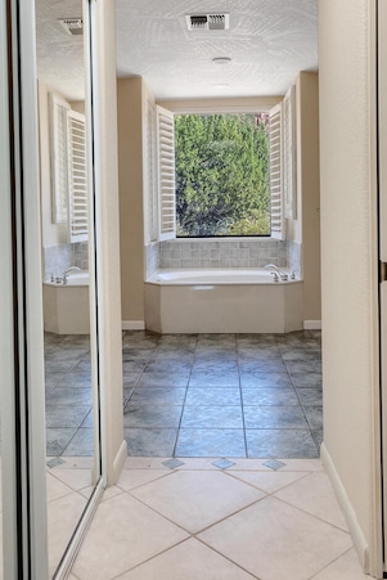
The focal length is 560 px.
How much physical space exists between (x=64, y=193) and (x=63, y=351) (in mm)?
557

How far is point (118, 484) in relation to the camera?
8.28ft

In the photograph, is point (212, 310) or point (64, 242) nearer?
point (64, 242)

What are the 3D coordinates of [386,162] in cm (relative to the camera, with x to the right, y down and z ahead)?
(59, -40, 169)

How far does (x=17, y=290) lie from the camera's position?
1.57 m

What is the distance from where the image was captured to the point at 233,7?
11.1ft

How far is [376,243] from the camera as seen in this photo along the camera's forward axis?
174cm

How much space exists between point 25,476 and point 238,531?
0.89 metres

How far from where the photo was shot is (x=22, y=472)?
5.43 feet

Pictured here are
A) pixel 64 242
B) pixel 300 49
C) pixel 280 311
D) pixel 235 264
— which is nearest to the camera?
pixel 64 242

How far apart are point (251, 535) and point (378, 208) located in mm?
1254

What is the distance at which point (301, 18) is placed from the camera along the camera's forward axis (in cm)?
358

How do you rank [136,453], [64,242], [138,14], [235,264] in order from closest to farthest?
[64,242]
[136,453]
[138,14]
[235,264]

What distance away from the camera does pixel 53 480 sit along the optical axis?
1922mm

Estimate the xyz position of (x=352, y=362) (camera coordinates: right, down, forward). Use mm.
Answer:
(560, 240, 2027)

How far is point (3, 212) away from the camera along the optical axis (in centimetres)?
149

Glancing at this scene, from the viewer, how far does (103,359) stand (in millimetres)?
2351

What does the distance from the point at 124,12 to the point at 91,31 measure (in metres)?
1.46

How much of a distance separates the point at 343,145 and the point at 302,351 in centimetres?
283

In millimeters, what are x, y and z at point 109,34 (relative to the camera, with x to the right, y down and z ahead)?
(-375, -1149, 2394)

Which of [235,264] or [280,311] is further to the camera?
[235,264]

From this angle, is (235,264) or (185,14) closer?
(185,14)

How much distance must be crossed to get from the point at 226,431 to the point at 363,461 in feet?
4.05
